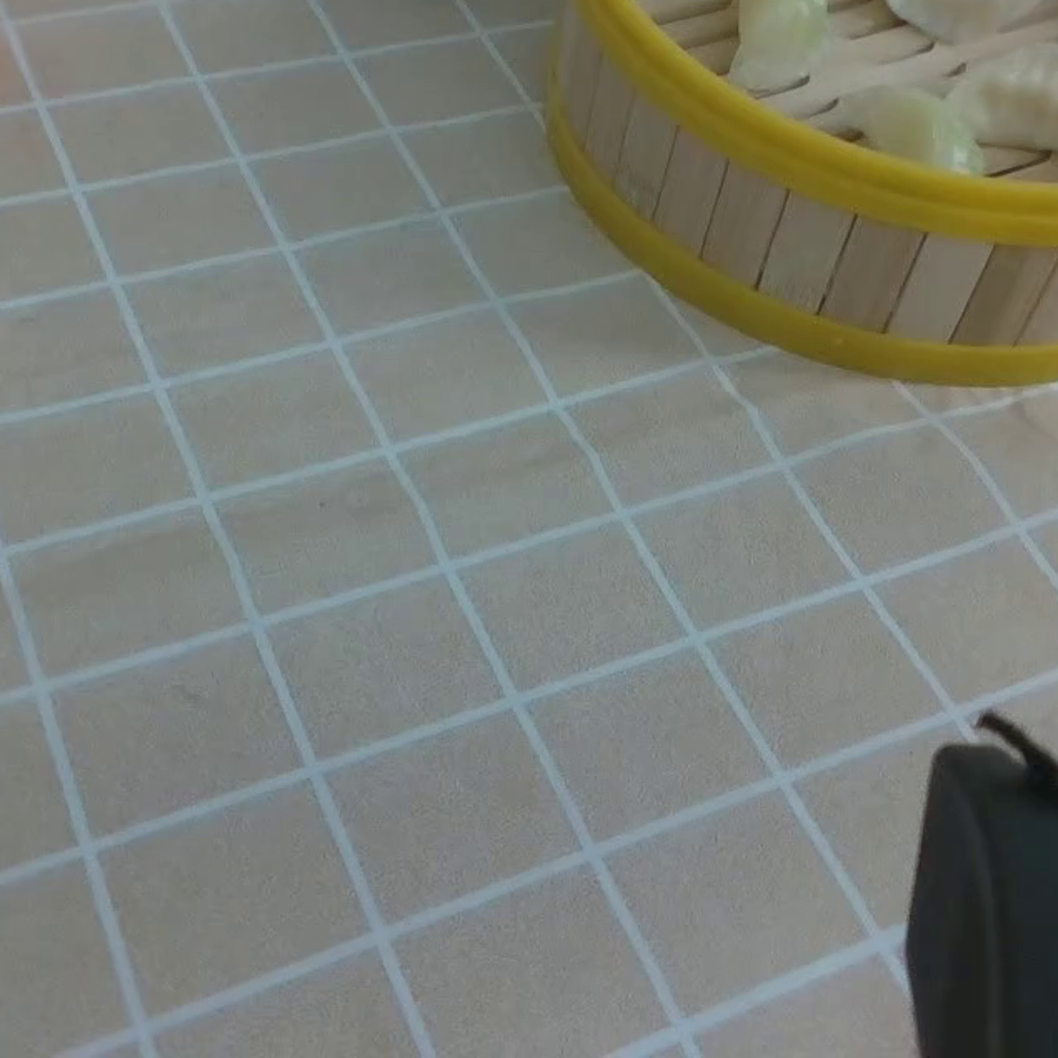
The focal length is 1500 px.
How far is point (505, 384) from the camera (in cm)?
39.8
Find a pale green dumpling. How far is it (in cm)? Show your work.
Position in the image: (782, 2)
Endpoints: (738, 10), (826, 16)
Size in the image = sqrt((826 - 738)^2 + (16 - 10)^2) = 88 px
Actual size ≈ 2.6 cm
Distance = focal length * actual size / size in the image = 1500 * 2.6 / 88 = 44.3 cm
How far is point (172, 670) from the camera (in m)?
0.333
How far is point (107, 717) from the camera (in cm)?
32.4
